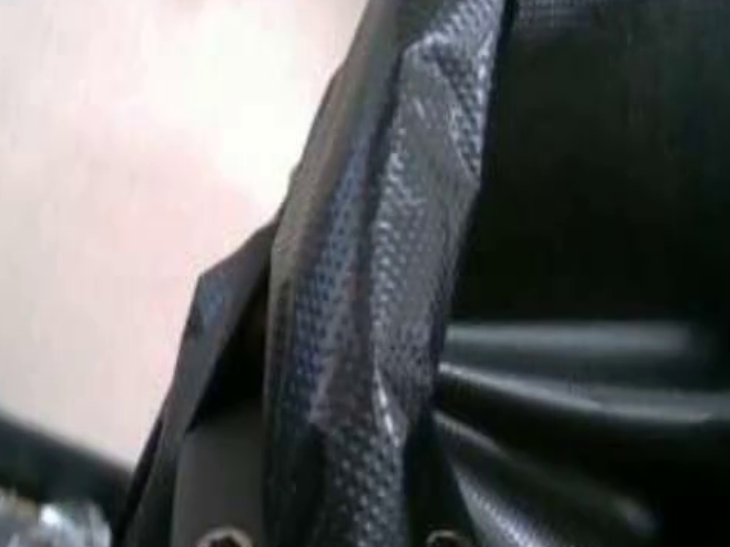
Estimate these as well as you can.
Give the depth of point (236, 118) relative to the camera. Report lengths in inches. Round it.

17

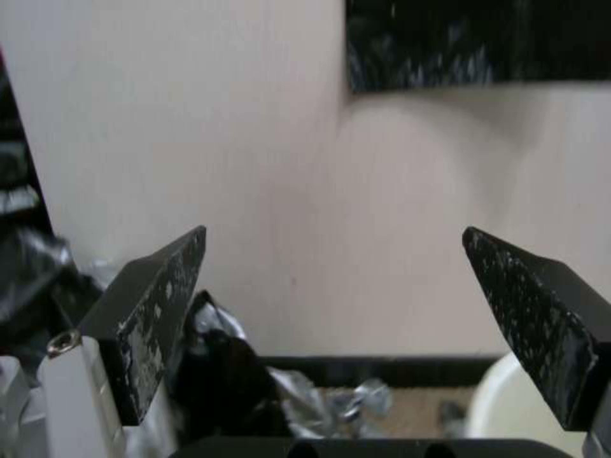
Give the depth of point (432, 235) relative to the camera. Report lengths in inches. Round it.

19

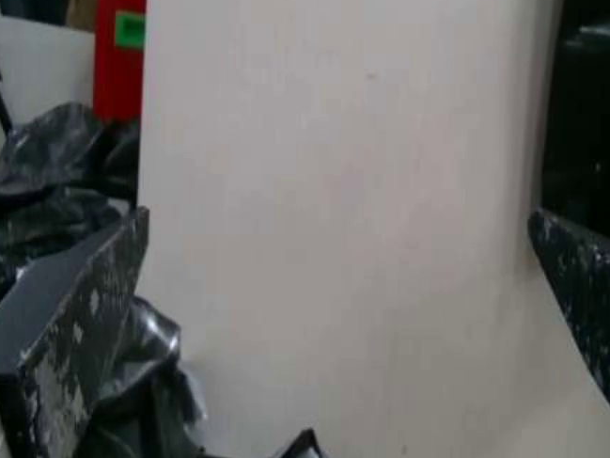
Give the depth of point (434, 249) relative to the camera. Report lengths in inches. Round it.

20

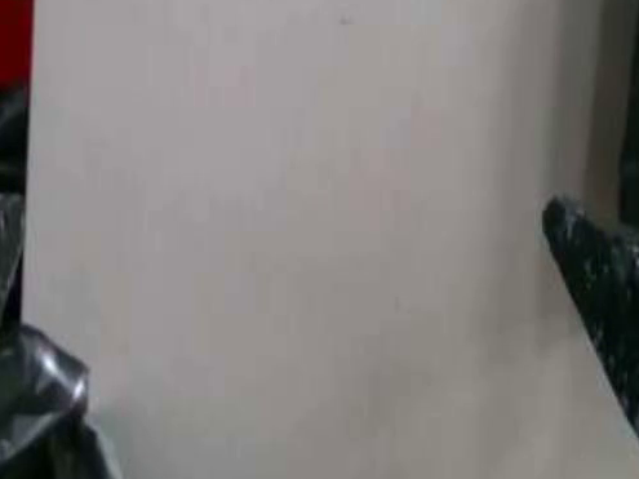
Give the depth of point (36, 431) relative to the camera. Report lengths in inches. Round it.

16

